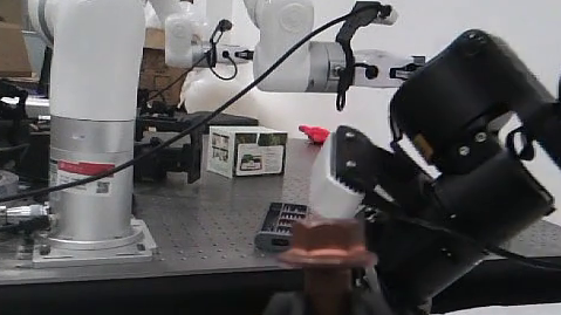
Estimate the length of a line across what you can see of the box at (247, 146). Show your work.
Real span ≈ 9.8 cm
Endpoints: (247, 127), (247, 175)
Apparent span = 175 − 127 = 48 px
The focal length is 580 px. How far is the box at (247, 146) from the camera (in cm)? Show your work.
Depth = focal length × real span / apparent span = 580 × 9.8 / 48 = 118.4 cm
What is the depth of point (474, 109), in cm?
34.0
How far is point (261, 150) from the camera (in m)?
1.201
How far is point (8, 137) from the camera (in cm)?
102.3
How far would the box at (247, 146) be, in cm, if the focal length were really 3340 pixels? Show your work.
Depth = focal length × real span / apparent span = 3340 × 9.8 / 48 = 681.9 cm
